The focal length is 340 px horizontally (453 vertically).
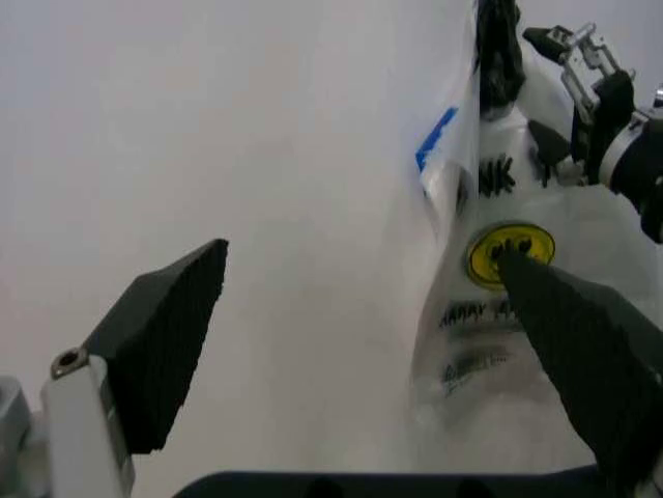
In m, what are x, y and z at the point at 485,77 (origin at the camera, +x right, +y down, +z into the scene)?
(0.189, -0.159, 0.409)

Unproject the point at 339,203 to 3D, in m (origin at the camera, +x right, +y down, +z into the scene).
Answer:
(0.011, -0.045, 0.426)

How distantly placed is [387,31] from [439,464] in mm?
454

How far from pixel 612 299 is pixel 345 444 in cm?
44.6

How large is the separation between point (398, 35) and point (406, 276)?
22.4 cm

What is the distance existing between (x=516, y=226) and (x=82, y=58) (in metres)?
0.529

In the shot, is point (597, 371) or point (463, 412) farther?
point (463, 412)

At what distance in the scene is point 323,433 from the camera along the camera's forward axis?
0.474 m

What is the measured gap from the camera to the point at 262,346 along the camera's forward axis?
0.443 meters

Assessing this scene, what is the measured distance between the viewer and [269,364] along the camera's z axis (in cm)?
44.9

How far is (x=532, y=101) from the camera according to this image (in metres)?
0.408

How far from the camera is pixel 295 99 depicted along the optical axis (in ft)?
1.310

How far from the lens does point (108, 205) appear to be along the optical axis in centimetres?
39.3

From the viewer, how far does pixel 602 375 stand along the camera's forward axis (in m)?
0.079

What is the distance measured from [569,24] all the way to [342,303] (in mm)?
392

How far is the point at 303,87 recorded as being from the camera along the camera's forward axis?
0.398 m

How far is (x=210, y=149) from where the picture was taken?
0.397 m

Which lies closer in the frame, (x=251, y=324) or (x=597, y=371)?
(x=597, y=371)

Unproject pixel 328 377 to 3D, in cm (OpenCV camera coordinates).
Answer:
(-0.2, 12.8, 46.1)

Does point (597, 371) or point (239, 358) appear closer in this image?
point (597, 371)

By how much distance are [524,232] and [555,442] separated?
26.8 centimetres
